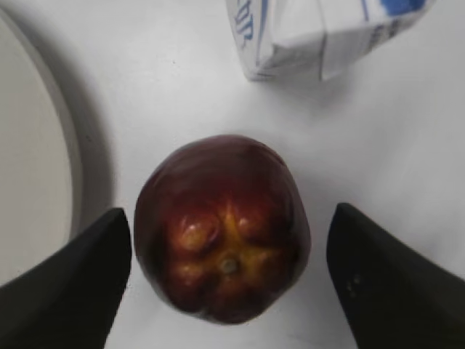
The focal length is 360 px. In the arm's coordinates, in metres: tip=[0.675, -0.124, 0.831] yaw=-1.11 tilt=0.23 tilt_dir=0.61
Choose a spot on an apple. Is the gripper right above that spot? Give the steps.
Apple: pixel (221, 225)
Going straight down, the gripper lands at: (230, 236)
Gap right in the picture ≈ -0.001 m
Gap up in the picture ≈ 0.015 m
Picture right, in the arm's axes = (cos(yaw), sin(yaw)) = (cos(-1.11), sin(-1.11)) = (0.445, -0.896)
Picture up, in the arm's axes = (-sin(yaw), cos(yaw)) = (0.896, 0.445)
Move = gap right × picture right + gap up × picture up = -0.001 × (0.445, -0.896) + 0.015 × (0.896, 0.445) = (0.013, 0.008) m
Goal = tip + move = (0.675, -0.124) + (0.013, 0.008) = (0.688, -0.116) m
Distance to move = √(0.013² + 0.008²) = 0.015 m
Lined up (within 0.02 m)? 0.015 < 0.02, so yes
